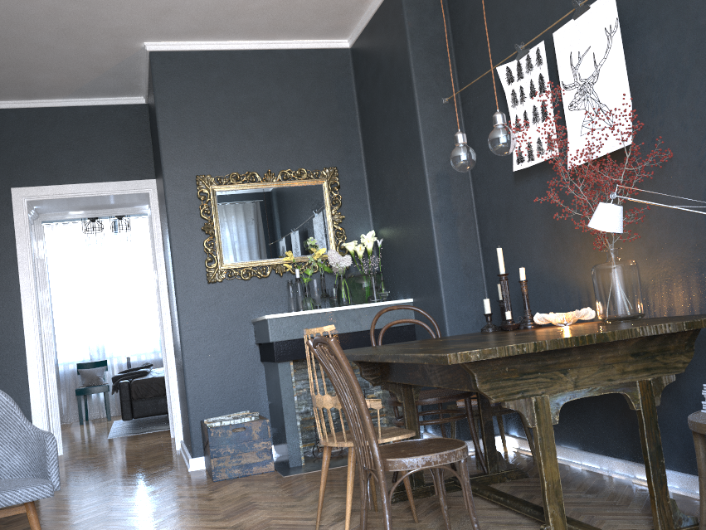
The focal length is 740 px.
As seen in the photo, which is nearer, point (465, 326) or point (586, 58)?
point (586, 58)

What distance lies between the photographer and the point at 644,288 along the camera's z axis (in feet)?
10.3

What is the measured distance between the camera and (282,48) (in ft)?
18.0

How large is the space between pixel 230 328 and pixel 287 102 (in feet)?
5.64

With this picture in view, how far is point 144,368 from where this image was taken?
8449mm

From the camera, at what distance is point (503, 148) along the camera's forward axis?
113 inches

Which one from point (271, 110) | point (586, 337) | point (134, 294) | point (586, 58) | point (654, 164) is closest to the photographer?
point (586, 337)

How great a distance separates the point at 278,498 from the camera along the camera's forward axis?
3.78m

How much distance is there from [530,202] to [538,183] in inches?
5.2

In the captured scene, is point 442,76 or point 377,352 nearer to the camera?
point 377,352

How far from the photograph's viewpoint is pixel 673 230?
2.95 meters

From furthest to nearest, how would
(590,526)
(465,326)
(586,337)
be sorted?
1. (465,326)
2. (590,526)
3. (586,337)

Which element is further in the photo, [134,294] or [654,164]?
[134,294]

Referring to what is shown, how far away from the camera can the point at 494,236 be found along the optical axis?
172 inches

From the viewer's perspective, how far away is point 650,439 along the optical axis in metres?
2.43

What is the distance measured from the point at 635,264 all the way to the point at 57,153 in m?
4.84

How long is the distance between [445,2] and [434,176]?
3.69 feet

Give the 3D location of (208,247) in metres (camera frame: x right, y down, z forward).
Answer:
(-1.01, -0.12, 5.14)

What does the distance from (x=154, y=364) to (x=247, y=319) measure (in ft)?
18.8

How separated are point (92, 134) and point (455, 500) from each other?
175 inches

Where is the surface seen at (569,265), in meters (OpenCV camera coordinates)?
(1.07, 0.00, 3.66)

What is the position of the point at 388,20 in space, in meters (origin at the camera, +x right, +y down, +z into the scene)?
(0.23, -1.60, 4.84)

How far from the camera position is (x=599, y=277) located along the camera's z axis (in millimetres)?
2891
